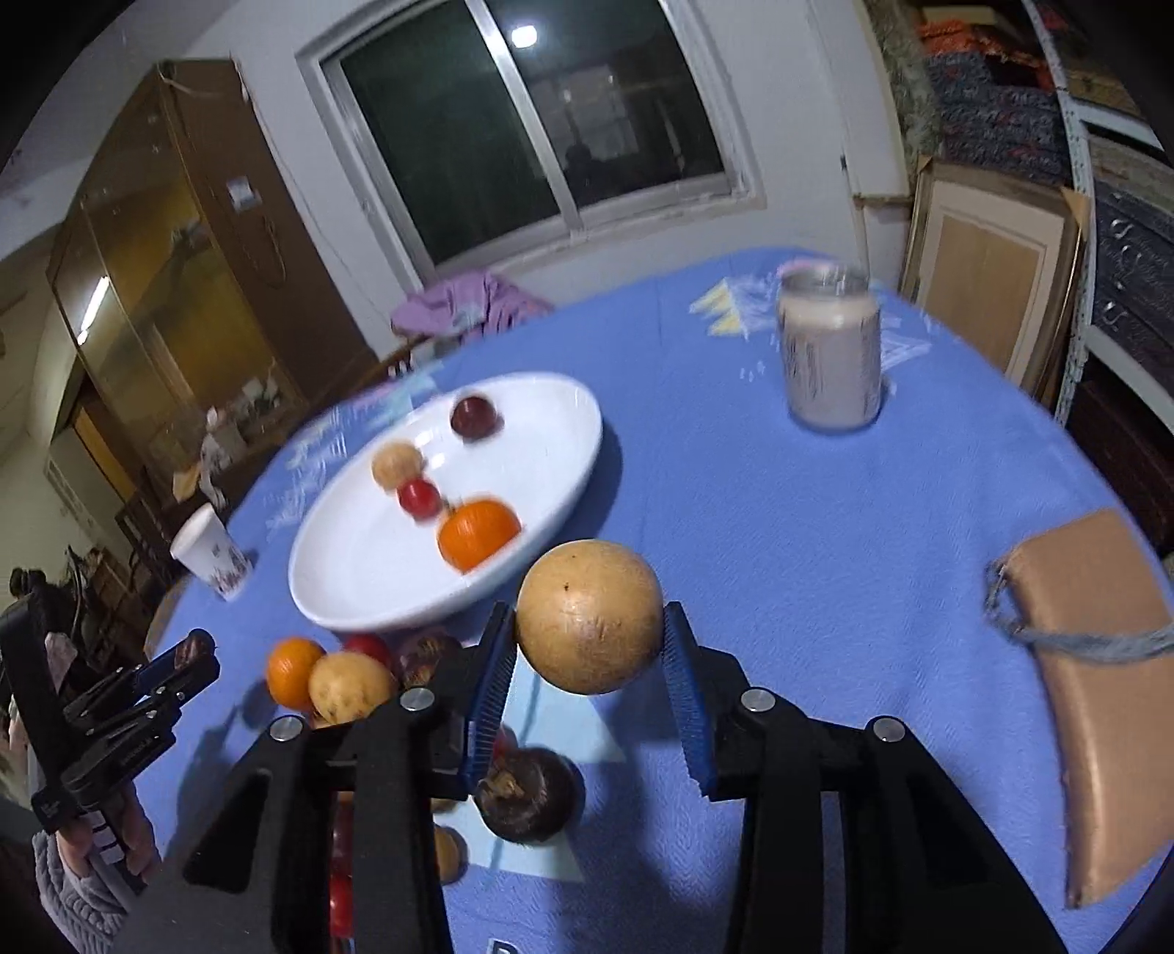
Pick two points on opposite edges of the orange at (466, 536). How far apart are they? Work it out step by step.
Real span ≈ 4.4 cm
Opposite edges: (443, 556), (506, 505)
Span in pixels = √((506 - 443)² + (556 - 505)²) = 81 px
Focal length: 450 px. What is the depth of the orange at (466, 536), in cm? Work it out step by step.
Distance from the camera = focal length · real span / span in pixels = 450 · 4.4 / 81 = 24.4 cm
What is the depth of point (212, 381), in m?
1.113
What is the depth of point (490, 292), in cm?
103.2
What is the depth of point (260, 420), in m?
1.234
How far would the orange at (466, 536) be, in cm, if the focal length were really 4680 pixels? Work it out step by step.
Distance from the camera = focal length · real span / span in pixels = 4680 · 4.4 / 81 = 254.2 cm
